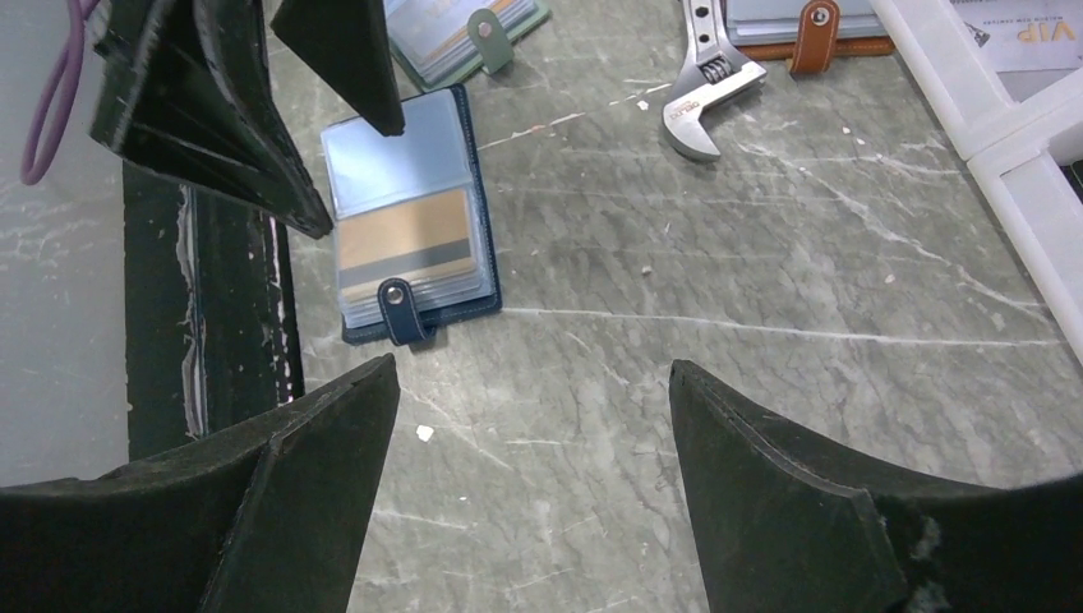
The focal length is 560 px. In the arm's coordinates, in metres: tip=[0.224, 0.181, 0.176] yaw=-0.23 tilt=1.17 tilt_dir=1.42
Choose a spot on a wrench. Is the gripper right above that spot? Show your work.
Wrench: at (719, 75)
Spot straight below the gripper: (598, 423)
Offset right in the picture ≈ 0.081 m
Offset up in the picture ≈ 0.205 m
Picture right, in the arm's axes = (cos(yaw), sin(yaw)) = (cos(-0.23), sin(-0.23)) = (0.974, -0.228)
Picture up, in the arm's axes = (-sin(yaw), cos(yaw)) = (0.228, 0.974)
Move = offset right × picture right + offset up × picture up = 0.081 × (0.974, -0.228) + 0.205 × (0.228, 0.974) = (0.126, 0.181) m
Goal = tip + move = (0.224, 0.181) + (0.126, 0.181) = (0.350, 0.362) m
Distance to move = √(0.126² + 0.181²) = 0.221 m
Lined up (within 0.02 m)? 0.221 ≥ 0.02, so no
